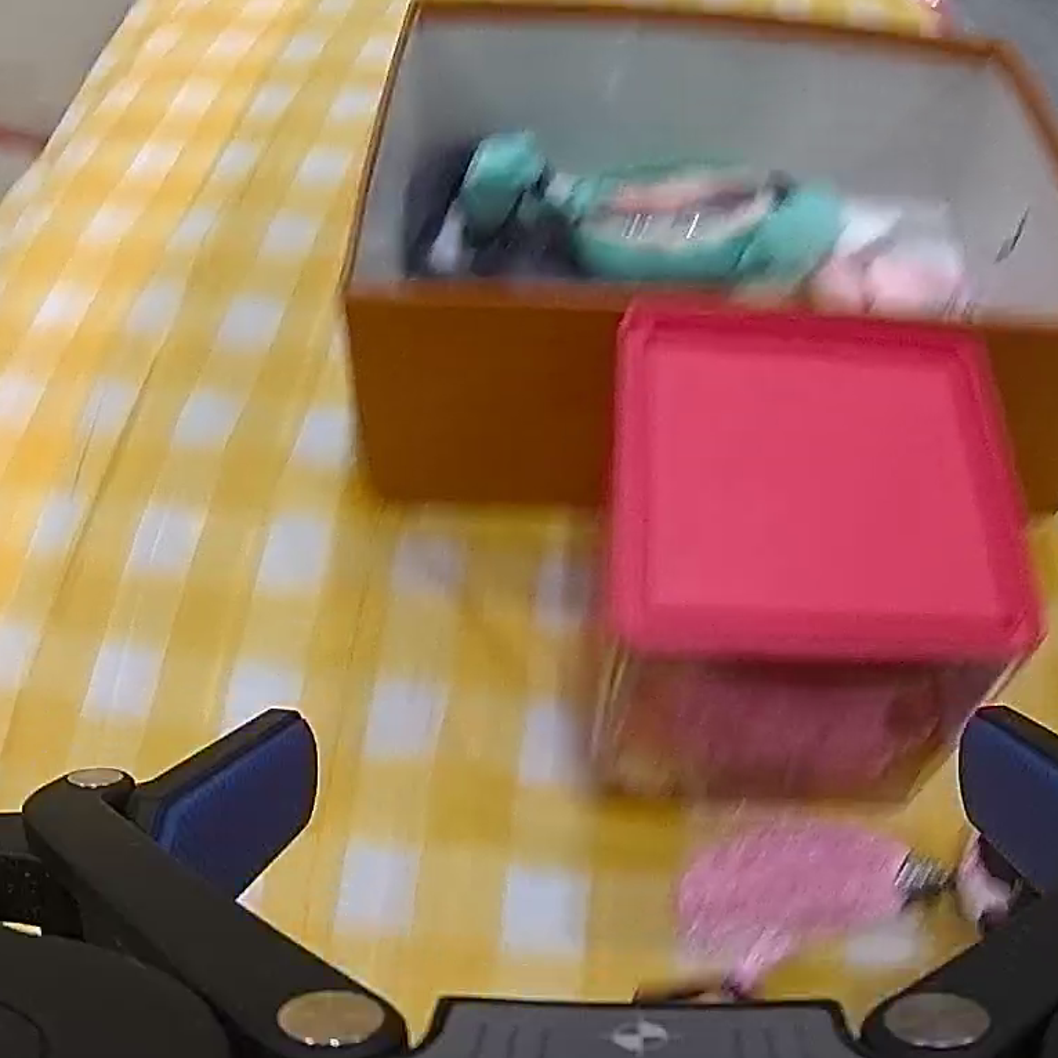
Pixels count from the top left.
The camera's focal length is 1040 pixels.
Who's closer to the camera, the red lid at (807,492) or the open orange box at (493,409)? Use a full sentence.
Of the red lid at (807,492) and the open orange box at (493,409), the one in front from the camera's view is the red lid.
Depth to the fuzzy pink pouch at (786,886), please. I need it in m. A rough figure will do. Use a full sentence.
The z-distance from the camera to the fuzzy pink pouch at (786,886) is 0.31 m.
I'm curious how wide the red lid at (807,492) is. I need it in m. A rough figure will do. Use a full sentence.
For the red lid at (807,492), the width is 0.11 m.
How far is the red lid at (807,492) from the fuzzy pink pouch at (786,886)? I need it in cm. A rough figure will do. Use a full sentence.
The actual distance between the red lid at (807,492) and the fuzzy pink pouch at (786,886) is close to 13 cm.
